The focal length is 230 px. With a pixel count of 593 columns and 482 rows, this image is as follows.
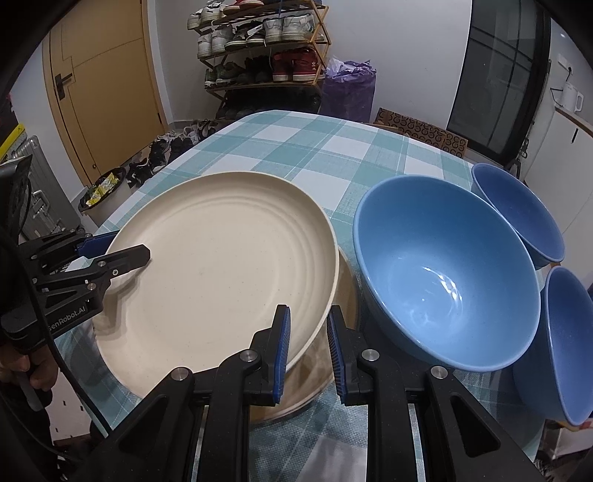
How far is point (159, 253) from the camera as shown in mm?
169

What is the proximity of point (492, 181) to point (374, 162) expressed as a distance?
0.201 meters

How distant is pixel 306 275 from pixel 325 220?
39 millimetres

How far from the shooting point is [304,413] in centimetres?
14.3

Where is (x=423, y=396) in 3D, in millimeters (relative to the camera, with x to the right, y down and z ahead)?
(40, 48, 60)

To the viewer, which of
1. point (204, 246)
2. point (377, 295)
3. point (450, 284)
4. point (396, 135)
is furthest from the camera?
point (396, 135)

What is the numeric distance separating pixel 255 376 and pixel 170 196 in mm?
187

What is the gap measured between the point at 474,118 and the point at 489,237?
181.7cm

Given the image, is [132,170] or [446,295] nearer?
[446,295]

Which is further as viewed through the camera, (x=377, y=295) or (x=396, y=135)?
(x=396, y=135)

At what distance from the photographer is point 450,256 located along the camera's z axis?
200 mm

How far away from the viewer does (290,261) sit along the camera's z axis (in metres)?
0.162

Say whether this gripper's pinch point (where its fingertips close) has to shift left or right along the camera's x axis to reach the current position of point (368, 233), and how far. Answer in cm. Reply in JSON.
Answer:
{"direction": "right", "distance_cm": 4.4}

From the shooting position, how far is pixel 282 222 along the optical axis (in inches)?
7.06

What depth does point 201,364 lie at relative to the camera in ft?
0.409

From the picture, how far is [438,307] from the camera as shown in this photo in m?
0.187

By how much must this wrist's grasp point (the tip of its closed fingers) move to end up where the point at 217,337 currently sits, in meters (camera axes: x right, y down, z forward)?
(-0.060, 0.017, 0.006)

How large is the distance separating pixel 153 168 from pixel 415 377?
4.975 feet

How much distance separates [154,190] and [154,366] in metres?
0.306

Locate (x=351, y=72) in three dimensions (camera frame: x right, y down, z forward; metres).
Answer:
(0.166, -0.683, 0.625)

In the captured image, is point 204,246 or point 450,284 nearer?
point 204,246

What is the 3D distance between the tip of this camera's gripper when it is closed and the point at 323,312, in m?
0.016

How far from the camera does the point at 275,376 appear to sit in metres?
0.070

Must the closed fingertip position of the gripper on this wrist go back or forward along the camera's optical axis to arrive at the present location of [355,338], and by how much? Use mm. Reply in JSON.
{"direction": "back", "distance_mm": 41}

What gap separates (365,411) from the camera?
14.3cm

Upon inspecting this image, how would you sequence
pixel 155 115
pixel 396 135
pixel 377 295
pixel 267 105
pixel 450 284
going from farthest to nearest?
pixel 155 115 > pixel 267 105 > pixel 396 135 > pixel 450 284 > pixel 377 295

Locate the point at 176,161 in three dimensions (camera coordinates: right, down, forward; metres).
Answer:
(-0.254, -0.184, 0.362)
